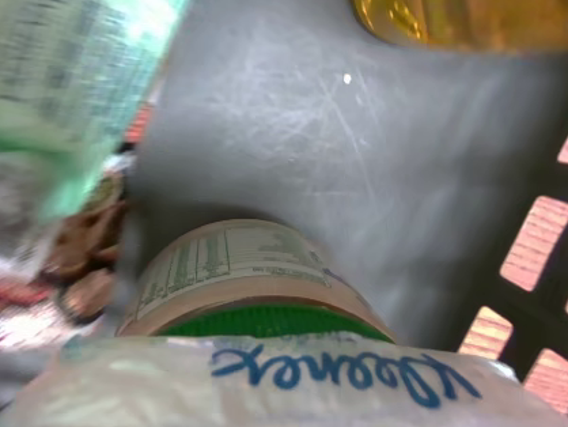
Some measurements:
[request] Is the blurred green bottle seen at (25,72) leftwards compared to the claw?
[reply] yes
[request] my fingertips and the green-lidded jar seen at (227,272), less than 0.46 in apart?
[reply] no
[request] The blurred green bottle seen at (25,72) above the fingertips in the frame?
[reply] yes
